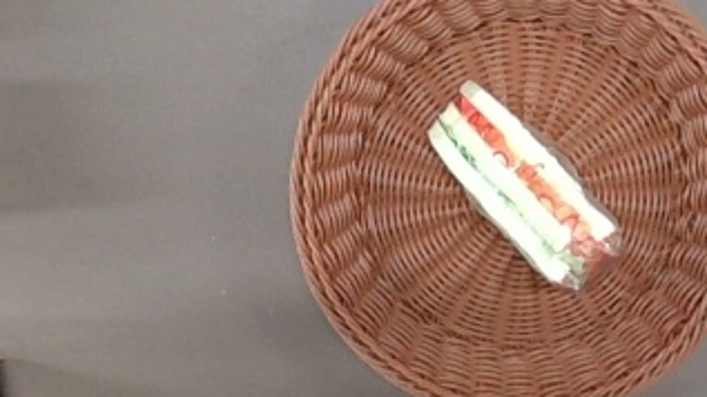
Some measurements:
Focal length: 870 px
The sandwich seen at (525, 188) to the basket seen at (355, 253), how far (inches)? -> 5.6 inches
